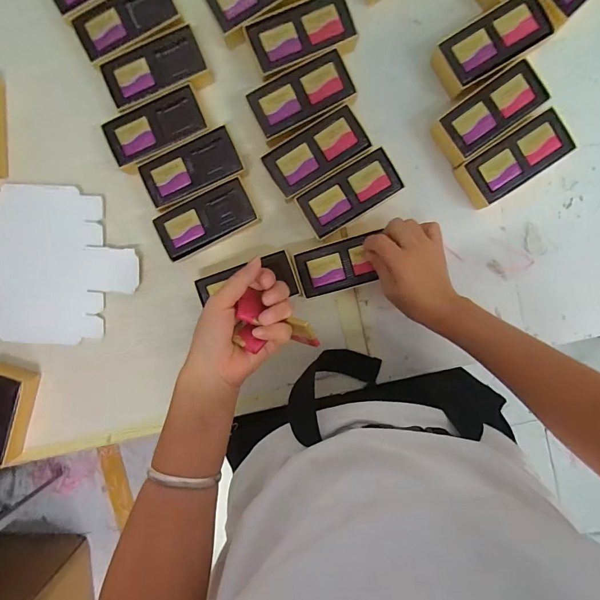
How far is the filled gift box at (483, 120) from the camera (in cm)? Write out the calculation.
Edges: (439, 148), (538, 76)
Actual size ≈ 13.8 cm
Apparent size = √((538 - 439)² + (148 - 76)²) = 122 px
Focal length ≈ 380 px
Depth = focal length × actual size / apparent size = 380 × 13.8 / 122 = 43.0 cm
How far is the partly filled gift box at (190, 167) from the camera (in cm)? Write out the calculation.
Edges: (146, 191), (234, 147)
Actual size ≈ 11.5 cm
Apparent size = √((234 - 146)² + (191 - 147)²) = 98 px
Depth = focal length × actual size / apparent size = 380 × 11.5 / 98 = 44.6 cm
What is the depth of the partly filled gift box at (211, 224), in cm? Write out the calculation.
Edges: (160, 241), (249, 198)
Actual size ≈ 11.5 cm
Apparent size = √((249 - 160)² + (241 - 198)²) = 99 px
Depth = focal length × actual size / apparent size = 380 × 11.5 / 99 = 44.1 cm
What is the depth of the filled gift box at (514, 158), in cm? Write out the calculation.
Edges: (464, 193), (565, 126)
Actual size ≈ 13.8 cm
Apparent size = √((565 - 464)² + (193 - 126)²) = 121 px
Depth = focal length × actual size / apparent size = 380 × 13.8 / 121 = 43.3 cm
